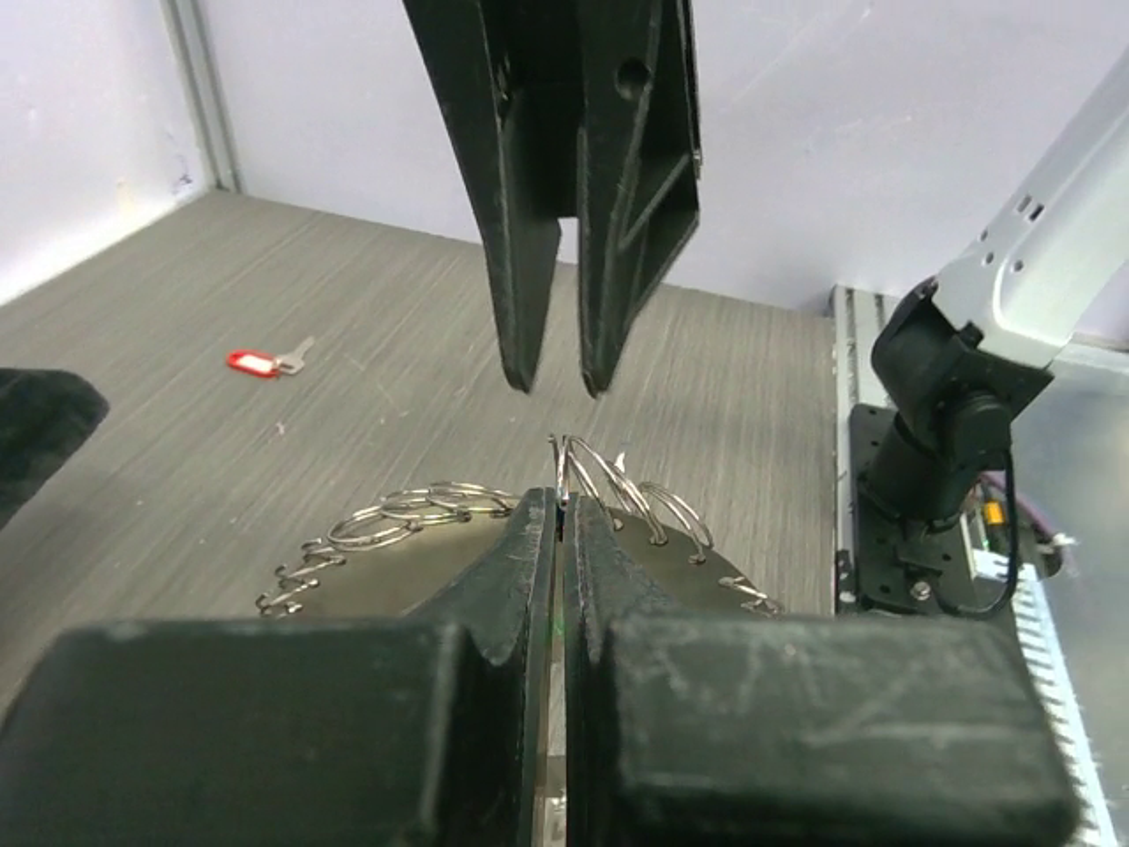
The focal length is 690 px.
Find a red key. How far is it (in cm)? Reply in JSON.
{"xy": [256, 362], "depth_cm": 55.5}
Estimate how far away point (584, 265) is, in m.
0.182
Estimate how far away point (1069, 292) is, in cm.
34.5
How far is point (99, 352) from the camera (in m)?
0.554
